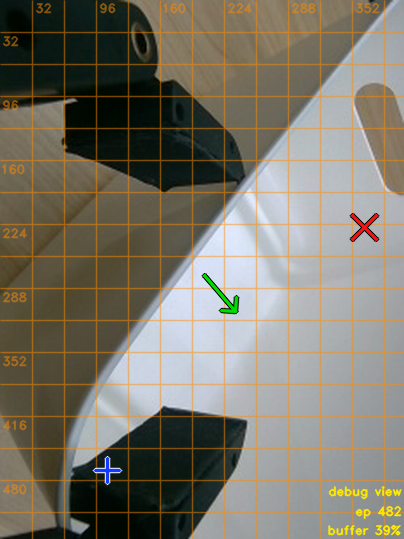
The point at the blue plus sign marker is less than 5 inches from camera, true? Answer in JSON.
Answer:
{"value": true}
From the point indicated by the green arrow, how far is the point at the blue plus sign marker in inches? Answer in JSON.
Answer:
{"value_in": 8.7}
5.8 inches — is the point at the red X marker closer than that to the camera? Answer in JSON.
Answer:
{"value": false}
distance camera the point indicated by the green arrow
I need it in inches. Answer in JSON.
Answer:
{"value_in": 11.7}
